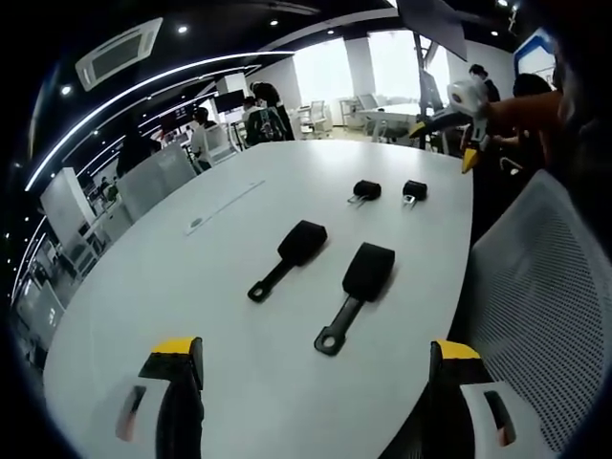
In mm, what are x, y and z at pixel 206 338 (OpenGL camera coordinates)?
(-151, -134, -231)

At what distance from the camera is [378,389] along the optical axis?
15.9cm

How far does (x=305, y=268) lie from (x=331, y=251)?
1.93 inches

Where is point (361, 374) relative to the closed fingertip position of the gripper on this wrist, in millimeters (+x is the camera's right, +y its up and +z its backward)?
(46, -78, -60)

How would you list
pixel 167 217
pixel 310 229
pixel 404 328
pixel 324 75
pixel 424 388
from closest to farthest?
1. pixel 424 388
2. pixel 404 328
3. pixel 310 229
4. pixel 167 217
5. pixel 324 75

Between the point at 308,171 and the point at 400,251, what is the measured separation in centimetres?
37.8

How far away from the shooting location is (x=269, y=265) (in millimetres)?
314

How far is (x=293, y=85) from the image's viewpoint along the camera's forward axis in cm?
363.7

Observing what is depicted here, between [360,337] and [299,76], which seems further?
[299,76]

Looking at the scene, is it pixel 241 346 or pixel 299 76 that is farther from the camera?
pixel 299 76

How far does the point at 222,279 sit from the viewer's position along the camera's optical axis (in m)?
0.31

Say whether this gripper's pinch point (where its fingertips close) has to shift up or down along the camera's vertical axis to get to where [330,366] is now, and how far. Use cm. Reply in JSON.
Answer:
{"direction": "down", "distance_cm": 7.4}

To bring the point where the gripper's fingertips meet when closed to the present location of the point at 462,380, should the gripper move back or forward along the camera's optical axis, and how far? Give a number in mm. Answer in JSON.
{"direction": "back", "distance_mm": 62}

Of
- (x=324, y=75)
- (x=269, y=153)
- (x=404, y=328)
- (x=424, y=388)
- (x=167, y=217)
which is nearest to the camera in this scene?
(x=424, y=388)

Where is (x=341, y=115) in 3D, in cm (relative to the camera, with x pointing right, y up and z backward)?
(58.8, 274.6, -371.5)

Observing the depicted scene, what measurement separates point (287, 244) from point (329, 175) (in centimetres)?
28.6

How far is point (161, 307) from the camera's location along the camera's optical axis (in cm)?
28.1

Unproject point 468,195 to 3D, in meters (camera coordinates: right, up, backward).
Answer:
(0.354, 0.110, -0.361)

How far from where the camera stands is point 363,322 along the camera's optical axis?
0.22m

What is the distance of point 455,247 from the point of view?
26.9 cm

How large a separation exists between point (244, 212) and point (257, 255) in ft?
0.53

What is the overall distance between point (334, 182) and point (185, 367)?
0.48 metres

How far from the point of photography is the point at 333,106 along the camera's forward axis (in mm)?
3678

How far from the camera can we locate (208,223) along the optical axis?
0.45m

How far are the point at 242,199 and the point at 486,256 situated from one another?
0.55m

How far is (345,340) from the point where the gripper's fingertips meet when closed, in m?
0.11

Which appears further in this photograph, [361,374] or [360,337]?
[360,337]
